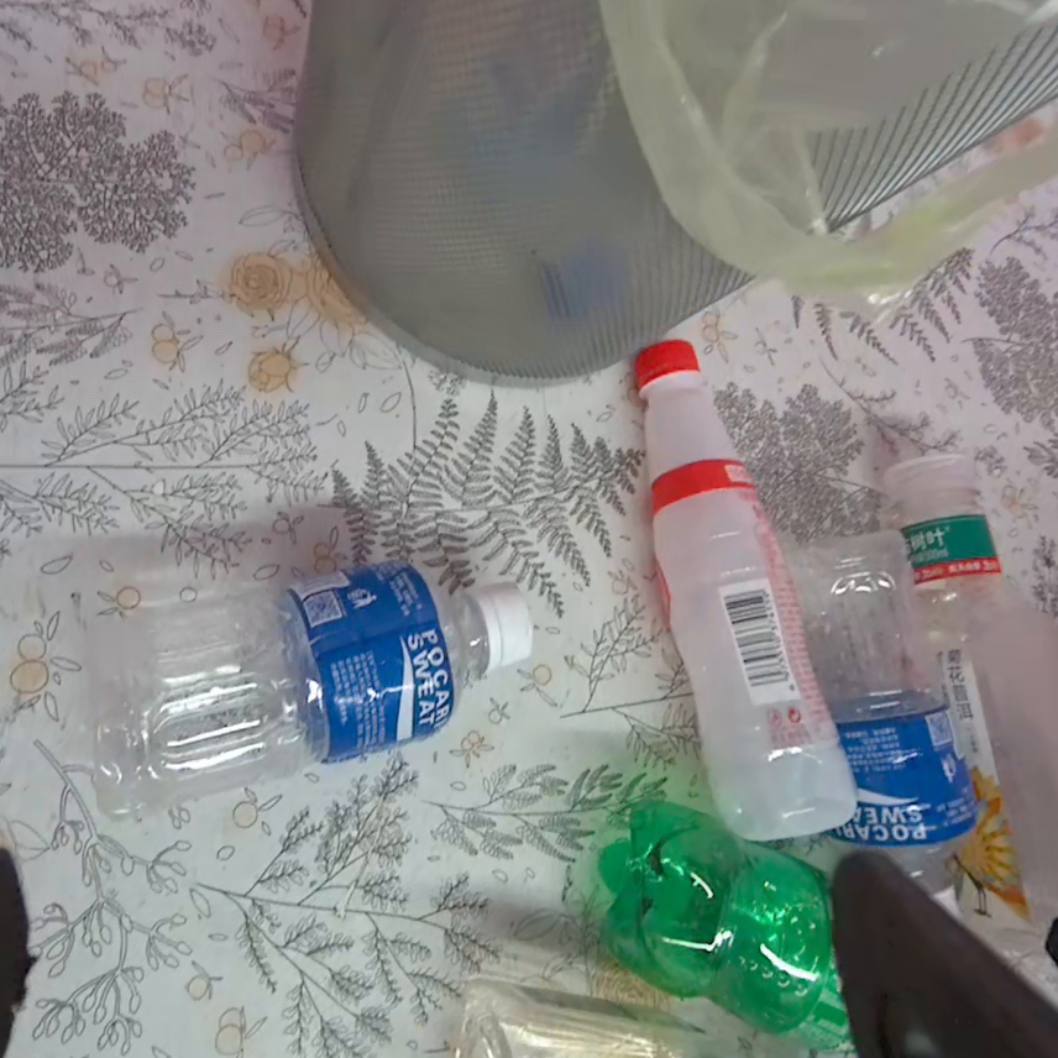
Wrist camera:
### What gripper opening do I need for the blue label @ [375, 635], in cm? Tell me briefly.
Width-wise, the blue label @ [375, 635] comes in at 4.5 cm.

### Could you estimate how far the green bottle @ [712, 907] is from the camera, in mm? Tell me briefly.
The green bottle @ [712, 907] has a depth from the camera of 306 mm.

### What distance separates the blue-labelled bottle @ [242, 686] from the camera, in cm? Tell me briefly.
From the viewpoint of this photo, the blue-labelled bottle @ [242, 686] is 33.1 cm away.

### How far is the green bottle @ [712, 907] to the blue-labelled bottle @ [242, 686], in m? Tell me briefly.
The real-world distance between the green bottle @ [712, 907] and the blue-labelled bottle @ [242, 686] is approximately 0.193 m.

